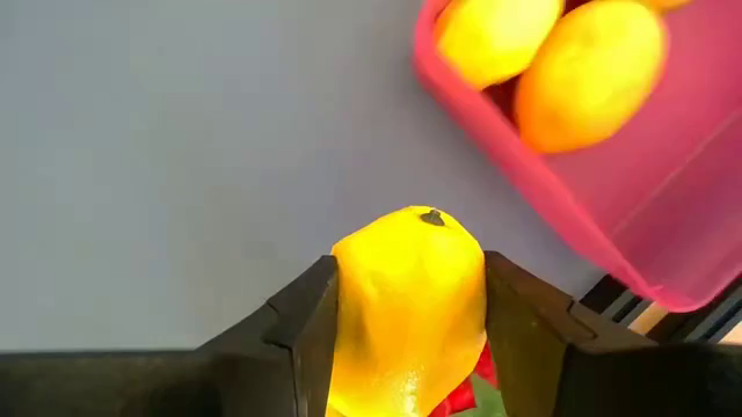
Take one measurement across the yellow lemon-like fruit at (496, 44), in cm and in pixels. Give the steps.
Actual size ≈ 4.6 cm
Opposite edges: (437, 44), (540, 44)
Size in the image = 540 − 437 = 103 px
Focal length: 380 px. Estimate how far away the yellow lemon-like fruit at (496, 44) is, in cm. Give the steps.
Distance = focal length × actual size / size in the image = 380 × 4.6 / 103 = 17.0 cm
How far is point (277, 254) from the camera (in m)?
0.211
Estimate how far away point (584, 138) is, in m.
0.177
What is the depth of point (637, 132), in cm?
22.0
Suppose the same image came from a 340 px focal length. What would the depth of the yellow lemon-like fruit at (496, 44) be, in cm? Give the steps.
Distance = focal length × actual size / size in the image = 340 × 4.6 / 103 = 15.2 cm
